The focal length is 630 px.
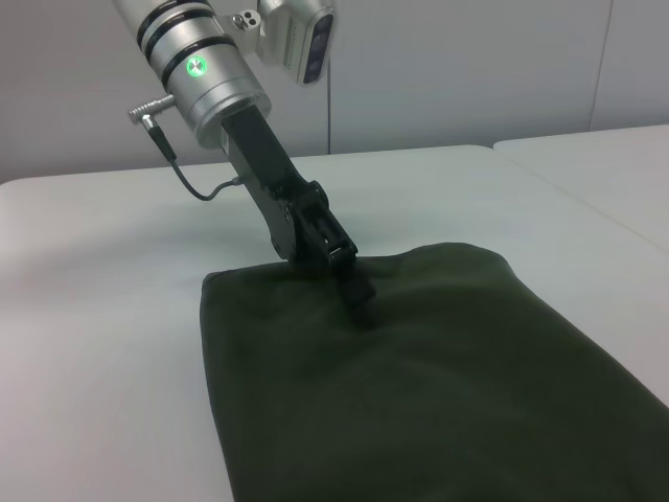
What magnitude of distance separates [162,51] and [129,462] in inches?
10.84

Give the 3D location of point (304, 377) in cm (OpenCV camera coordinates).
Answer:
(-2.2, 7.6, 38.9)

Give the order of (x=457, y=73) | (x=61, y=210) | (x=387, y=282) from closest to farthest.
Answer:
(x=387, y=282) < (x=61, y=210) < (x=457, y=73)

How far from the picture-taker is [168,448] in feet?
1.155

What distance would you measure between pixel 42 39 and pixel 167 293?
403 millimetres

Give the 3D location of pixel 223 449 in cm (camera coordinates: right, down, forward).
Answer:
(-6.2, 10.4, 33.7)

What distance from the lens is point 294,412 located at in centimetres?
36.0

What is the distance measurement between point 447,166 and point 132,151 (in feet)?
1.297

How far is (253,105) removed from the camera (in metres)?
0.462

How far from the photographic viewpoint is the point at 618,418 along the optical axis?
1.181 ft

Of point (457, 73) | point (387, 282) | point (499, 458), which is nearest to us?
point (499, 458)

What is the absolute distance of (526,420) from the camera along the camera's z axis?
358 mm

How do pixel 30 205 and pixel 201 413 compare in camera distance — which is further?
pixel 30 205

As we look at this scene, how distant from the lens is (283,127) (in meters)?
0.834

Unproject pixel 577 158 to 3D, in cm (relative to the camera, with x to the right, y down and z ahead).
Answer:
(29.9, -11.9, 80.4)

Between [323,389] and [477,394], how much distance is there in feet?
0.299

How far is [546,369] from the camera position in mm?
401

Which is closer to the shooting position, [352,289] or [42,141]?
[352,289]

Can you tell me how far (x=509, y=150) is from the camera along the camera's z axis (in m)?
0.838

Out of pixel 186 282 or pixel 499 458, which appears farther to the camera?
pixel 186 282

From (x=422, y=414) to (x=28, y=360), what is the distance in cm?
26.0

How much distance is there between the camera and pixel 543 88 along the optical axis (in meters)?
0.901

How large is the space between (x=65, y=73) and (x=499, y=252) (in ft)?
1.764
